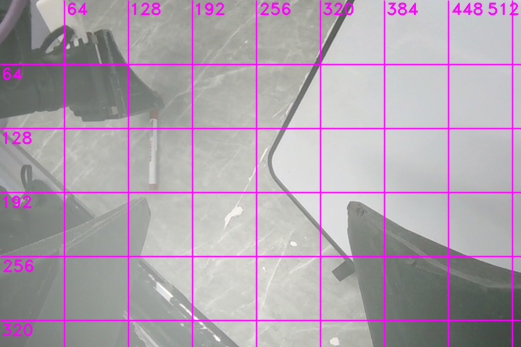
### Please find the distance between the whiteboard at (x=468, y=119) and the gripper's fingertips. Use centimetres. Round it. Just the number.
17

